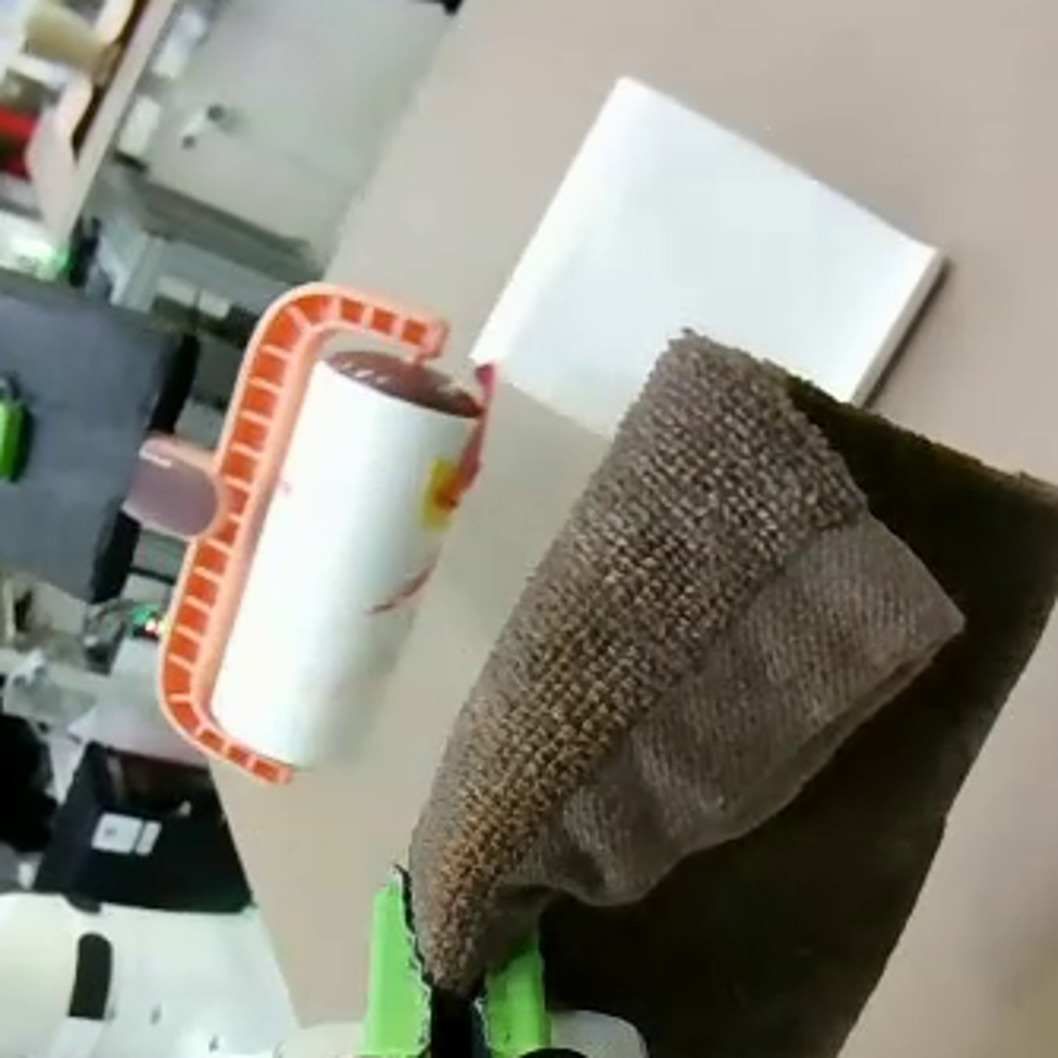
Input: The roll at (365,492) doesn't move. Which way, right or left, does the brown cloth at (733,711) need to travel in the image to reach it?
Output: left
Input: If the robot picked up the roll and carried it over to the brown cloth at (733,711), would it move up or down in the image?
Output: down
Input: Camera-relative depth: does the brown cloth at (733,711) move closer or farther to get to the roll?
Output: farther
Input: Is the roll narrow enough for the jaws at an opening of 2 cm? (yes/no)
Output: no
